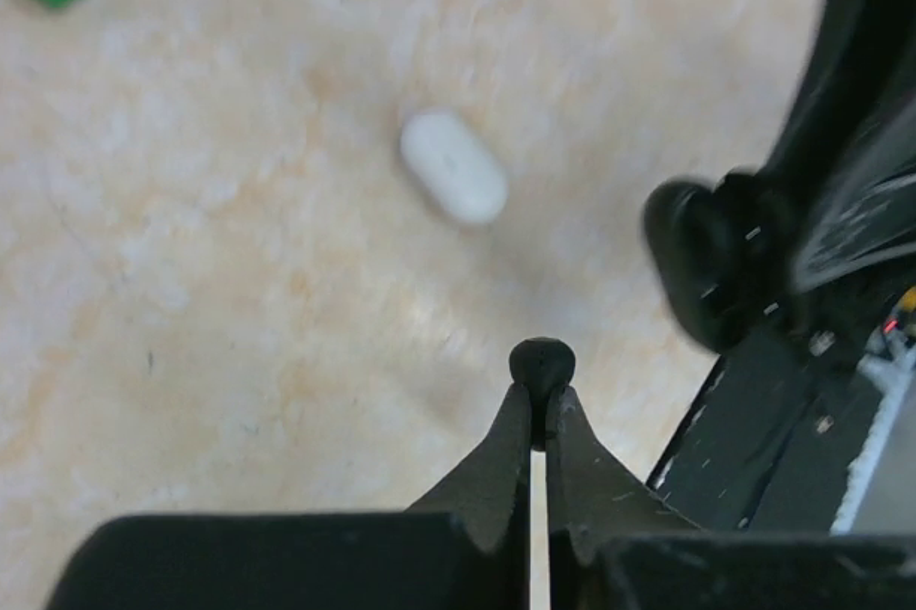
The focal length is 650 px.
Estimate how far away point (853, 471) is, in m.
0.412
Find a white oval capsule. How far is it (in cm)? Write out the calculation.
Pixel: (456, 168)
Edges: (412, 116), (496, 215)
Span in the image = √((496 - 412)² + (215 - 116)²) = 130 px
Real span ≈ 6.7 cm
Depth = focal length × real span / span in the image = 650 × 6.7 / 130 = 33.5 cm
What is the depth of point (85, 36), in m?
0.303
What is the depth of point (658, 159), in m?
0.421
